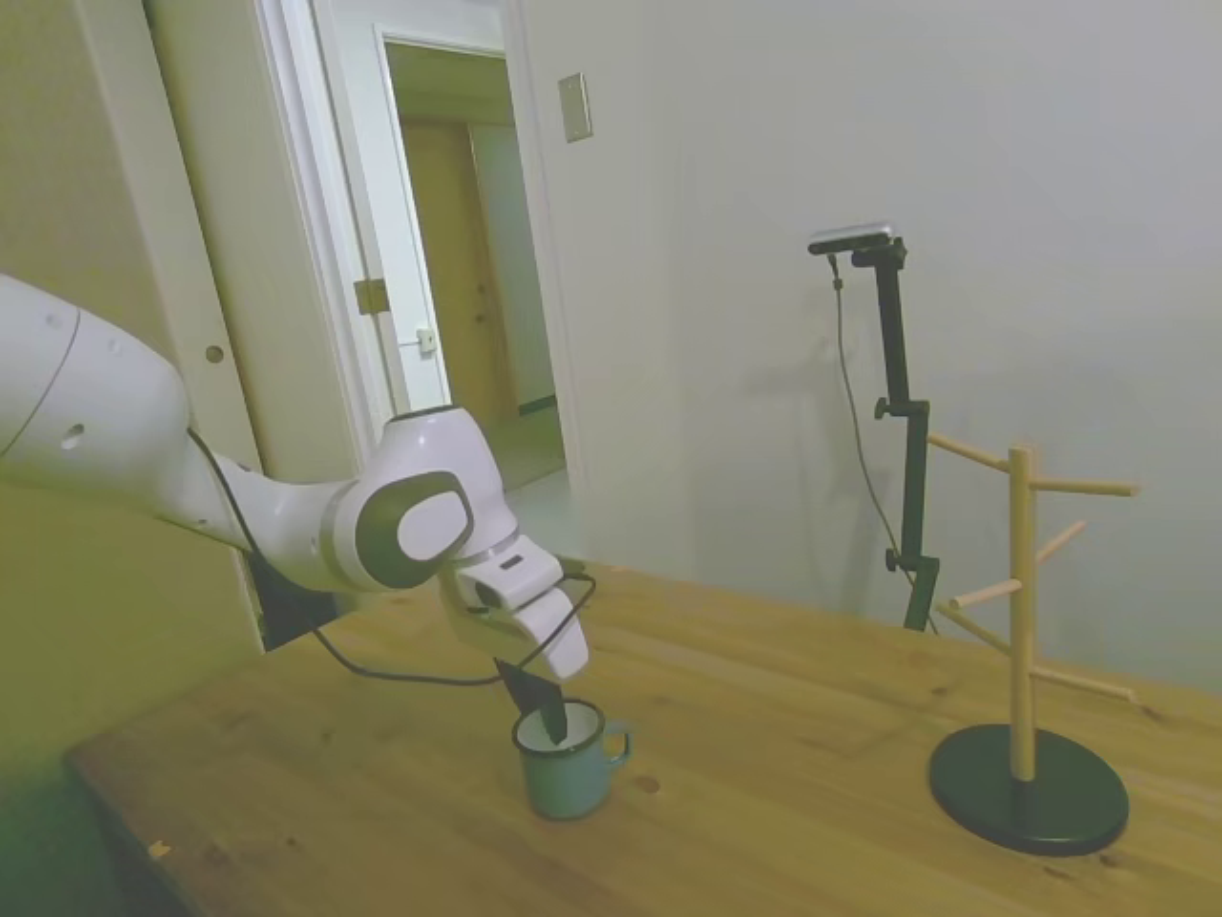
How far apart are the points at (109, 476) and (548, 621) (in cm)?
34.1
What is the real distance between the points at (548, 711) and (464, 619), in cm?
12.5
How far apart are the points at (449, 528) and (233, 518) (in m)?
0.170
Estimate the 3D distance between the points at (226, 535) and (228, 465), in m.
0.057
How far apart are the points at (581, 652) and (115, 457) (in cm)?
38.5
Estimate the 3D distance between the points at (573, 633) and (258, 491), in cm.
28.9
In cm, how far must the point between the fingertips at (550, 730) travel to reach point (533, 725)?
1.9
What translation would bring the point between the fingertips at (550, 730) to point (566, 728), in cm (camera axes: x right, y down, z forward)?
1.6, -0.7, -1.3
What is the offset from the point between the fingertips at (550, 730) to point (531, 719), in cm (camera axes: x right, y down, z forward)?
-2.0, -1.1, 0.1
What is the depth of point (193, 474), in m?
0.565
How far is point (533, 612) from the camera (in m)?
0.643
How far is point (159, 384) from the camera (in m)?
0.451
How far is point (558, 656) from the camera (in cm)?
64.6
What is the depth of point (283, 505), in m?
0.637
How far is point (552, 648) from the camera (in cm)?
64.3
